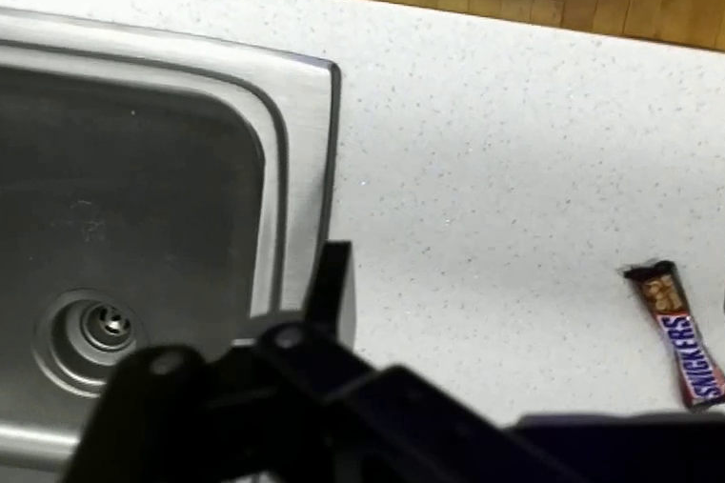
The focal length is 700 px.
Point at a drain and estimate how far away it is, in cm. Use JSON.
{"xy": [88, 330], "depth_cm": 70.2}
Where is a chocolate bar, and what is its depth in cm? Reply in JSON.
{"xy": [706, 387], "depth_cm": 50.3}
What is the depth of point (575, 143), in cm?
47.9
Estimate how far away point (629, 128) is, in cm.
47.5
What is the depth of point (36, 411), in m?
0.70
